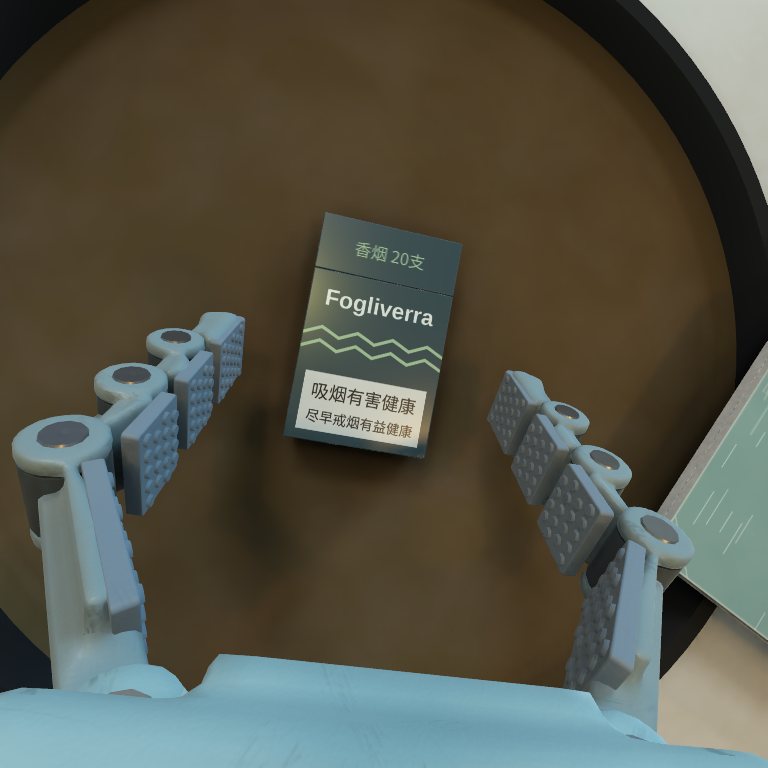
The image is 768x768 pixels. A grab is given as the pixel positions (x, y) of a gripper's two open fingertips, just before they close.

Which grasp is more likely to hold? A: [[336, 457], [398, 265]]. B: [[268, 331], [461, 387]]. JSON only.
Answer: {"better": "B", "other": "finger_hits_object"}

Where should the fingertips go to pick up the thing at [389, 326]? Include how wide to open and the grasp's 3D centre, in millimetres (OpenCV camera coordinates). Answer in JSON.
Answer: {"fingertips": [[278, 323], [457, 359]], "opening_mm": 79, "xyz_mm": [-6, -18, 185]}

